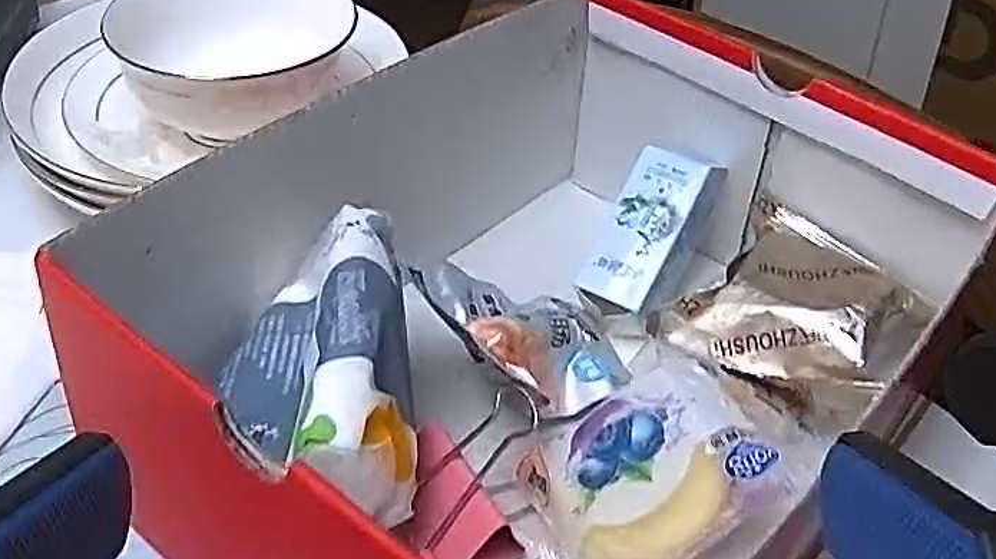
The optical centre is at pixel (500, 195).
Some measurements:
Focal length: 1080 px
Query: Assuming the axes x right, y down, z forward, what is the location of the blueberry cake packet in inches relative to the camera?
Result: [1.9, 3.5, 12.6]
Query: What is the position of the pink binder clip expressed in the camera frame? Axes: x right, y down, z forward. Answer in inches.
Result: [-0.3, 4.0, 13.6]
